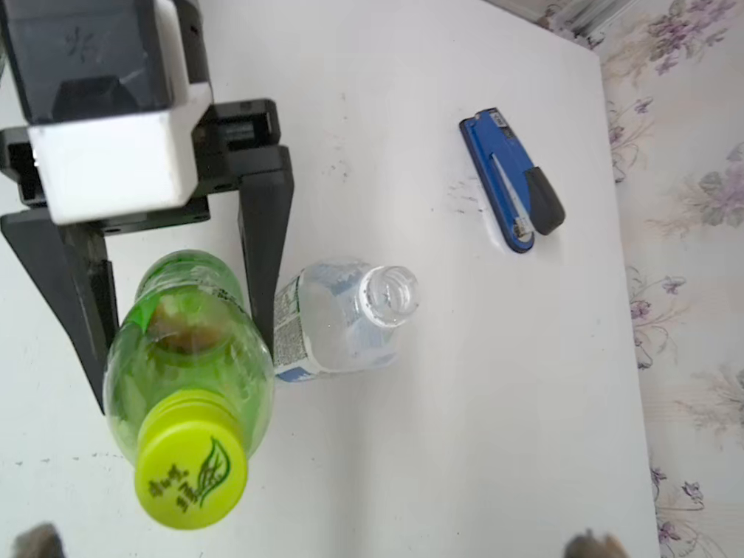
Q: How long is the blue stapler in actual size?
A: Roughly 5.6 inches at its longest.
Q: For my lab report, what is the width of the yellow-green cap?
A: 1.1 inches or so.
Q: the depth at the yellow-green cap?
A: The depth is 5.0 inches.
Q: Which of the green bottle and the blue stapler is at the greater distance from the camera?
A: The blue stapler is more distant.
